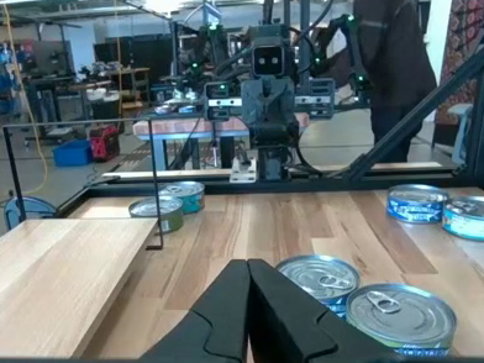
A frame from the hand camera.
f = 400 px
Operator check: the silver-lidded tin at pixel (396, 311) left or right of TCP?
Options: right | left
right
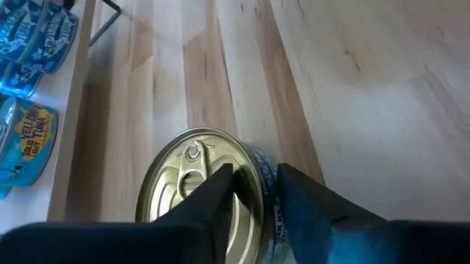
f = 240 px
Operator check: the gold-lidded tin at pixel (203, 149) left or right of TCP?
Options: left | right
left
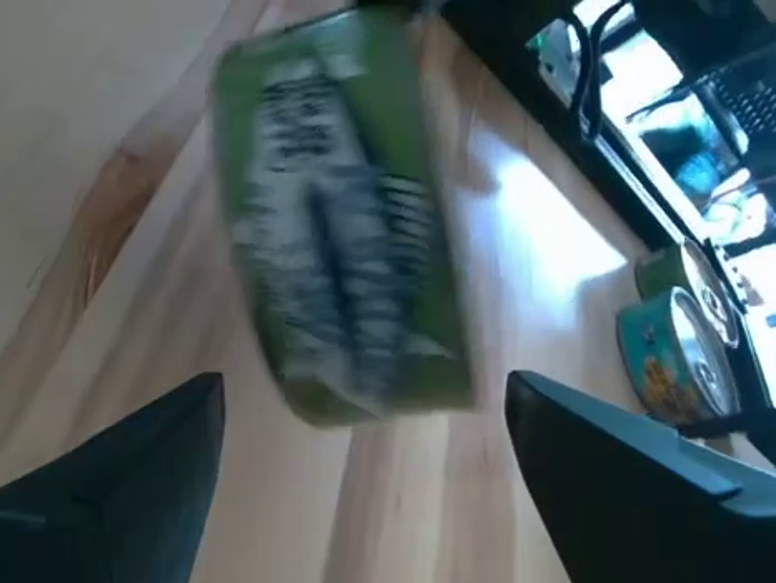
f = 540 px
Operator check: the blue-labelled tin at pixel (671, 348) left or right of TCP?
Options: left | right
right
